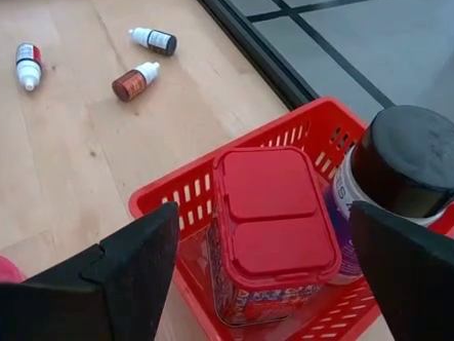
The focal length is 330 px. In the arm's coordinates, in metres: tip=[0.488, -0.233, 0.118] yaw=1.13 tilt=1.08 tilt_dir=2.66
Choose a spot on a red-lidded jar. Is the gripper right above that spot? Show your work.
Red-lidded jar: at (276, 213)
Where the gripper would land: (252, 251)
Error right in the image ≈ 0.011 m
Error up in the image ≈ 0.017 m
Image right, in the arm's axes = (cos(yaw), sin(yaw)) = (cos(1.13), sin(1.13)) = (0.427, 0.904)
Image up, in the arm's axes = (-sin(yaw), cos(yaw)) = (-0.904, 0.427)
Move = error right × image right + error up × image up = 0.011 × (0.427, 0.904) + 0.017 × (-0.904, 0.427) = (-0.011, 0.017) m
New position = tip + move = (0.488, -0.233) + (-0.011, 0.017) = (0.477, -0.216) m
Distance to move = √((-0.011)² + 0.017²) = 0.02025 m
Lined up (within 0.02 m)? 0.02025 ≥ 0.02, so no
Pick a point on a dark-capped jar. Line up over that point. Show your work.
Dark-capped jar: at (410, 166)
Where the gripper would land: (252, 251)
Error right in the image ≈ 0.056 m
Error up in the image ≈ 0.022 m
Image right, in the arm's axes = (cos(yaw), sin(yaw)) = (cos(1.13), sin(1.13)) = (0.427, 0.904)
Image up, in the arm's axes = (-sin(yaw), cos(yaw)) = (-0.904, 0.427)
Move = error right × image right + error up × image up = 0.056 × (0.427, 0.904) + 0.022 × (-0.904, 0.427) = (0.004, 0.060) m
New position = tip + move = (0.488, -0.233) + (0.004, 0.060) = (0.492, -0.173) m
Distance to move = √(0.004² + 0.060²) = 0.060 m
Lined up before the move (within 0.02 m)? 0.060 ≥ 0.02, so no
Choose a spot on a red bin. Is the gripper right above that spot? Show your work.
Red bin: at (313, 140)
Where the gripper would land: (252, 251)
Error right in the image ≈ 0.053 m
Error up in the image ≈ 0.109 m
Image right, in the arm's axes = (cos(yaw), sin(yaw)) = (cos(1.13), sin(1.13)) = (0.427, 0.904)
Image up, in the arm's axes = (-sin(yaw), cos(yaw)) = (-0.904, 0.427)
Move = error right × image right + error up × image up = 0.053 × (0.427, 0.904) + 0.109 × (-0.904, 0.427) = (-0.076, 0.094) m
New position = tip + move = (0.488, -0.233) + (-0.076, 0.094) = (0.412, -0.139) m
Distance to move = √((-0.076)² + 0.094²) = 0.121 m
Lined up (within 0.02 m)? 0.121 ≥ 0.02, so no
